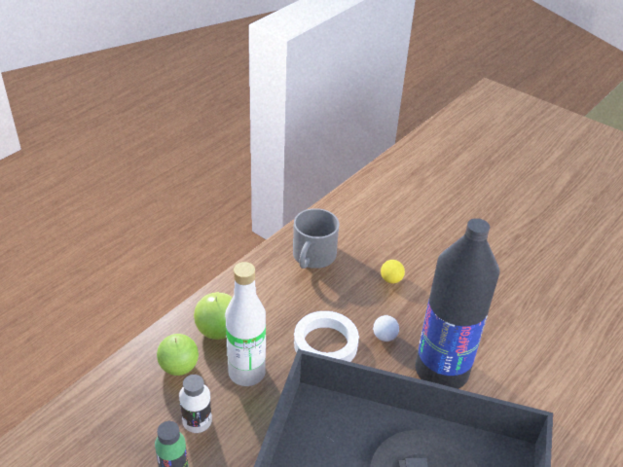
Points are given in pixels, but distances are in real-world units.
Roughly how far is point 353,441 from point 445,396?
0.151m

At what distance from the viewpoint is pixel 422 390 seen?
112.7 cm

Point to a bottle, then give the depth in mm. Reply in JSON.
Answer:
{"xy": [458, 307], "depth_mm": 1077}

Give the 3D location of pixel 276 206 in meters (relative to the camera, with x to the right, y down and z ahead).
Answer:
(-0.115, -0.089, 2.491)

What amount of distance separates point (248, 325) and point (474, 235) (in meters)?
0.346

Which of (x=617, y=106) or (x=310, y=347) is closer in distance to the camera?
(x=310, y=347)

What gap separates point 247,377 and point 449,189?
0.653 meters

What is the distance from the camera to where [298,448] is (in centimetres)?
110.9

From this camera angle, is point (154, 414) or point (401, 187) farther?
point (401, 187)

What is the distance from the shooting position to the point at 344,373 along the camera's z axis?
3.780 ft

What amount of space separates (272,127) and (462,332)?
1327 mm

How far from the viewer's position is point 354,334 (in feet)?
4.103

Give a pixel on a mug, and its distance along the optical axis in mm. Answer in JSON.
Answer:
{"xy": [311, 246], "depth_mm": 1362}

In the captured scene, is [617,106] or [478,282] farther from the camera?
[617,106]

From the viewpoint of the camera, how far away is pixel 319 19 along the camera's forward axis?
7.115ft

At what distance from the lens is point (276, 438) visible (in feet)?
3.588

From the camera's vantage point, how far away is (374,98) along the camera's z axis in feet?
8.603

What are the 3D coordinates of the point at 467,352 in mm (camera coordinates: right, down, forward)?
(235, 180, 1145)

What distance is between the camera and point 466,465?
108.8cm
